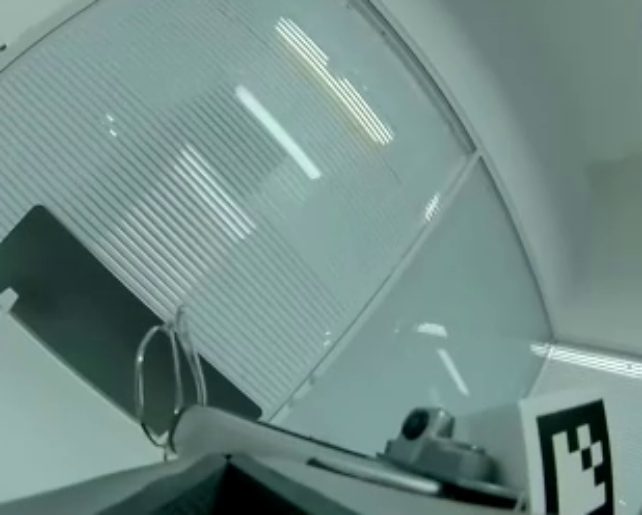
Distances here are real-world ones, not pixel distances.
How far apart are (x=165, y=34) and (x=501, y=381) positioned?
173.6 cm

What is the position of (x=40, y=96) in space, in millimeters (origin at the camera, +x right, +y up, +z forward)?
(-599, 409, 506)

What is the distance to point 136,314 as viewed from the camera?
572 mm

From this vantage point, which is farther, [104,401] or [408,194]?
[408,194]

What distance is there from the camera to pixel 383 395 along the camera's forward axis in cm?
94.1

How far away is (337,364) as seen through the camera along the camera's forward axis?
84.7cm

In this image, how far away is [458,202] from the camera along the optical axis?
1.169m

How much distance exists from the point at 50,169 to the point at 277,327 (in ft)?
2.146

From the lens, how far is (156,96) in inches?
25.76

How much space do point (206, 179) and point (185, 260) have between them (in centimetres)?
20.1

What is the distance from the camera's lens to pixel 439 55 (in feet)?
3.951

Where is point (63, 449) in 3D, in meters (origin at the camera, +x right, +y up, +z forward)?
(-0.364, -0.282, 0.300)

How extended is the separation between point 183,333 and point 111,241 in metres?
0.265

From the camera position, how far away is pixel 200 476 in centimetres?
7.3

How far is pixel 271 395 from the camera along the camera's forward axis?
74.2 cm

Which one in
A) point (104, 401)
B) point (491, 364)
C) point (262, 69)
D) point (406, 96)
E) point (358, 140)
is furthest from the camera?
point (491, 364)

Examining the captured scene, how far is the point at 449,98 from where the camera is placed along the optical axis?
3.888ft

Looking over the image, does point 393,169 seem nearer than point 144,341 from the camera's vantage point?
No

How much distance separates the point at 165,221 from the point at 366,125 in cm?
66.8

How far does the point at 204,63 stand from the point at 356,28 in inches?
22.79

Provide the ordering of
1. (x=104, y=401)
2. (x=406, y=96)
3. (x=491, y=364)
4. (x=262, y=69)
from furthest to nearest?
1. (x=491, y=364)
2. (x=406, y=96)
3. (x=262, y=69)
4. (x=104, y=401)

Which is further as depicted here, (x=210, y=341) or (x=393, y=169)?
(x=393, y=169)

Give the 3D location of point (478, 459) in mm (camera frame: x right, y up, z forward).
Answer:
(69, -77, 112)
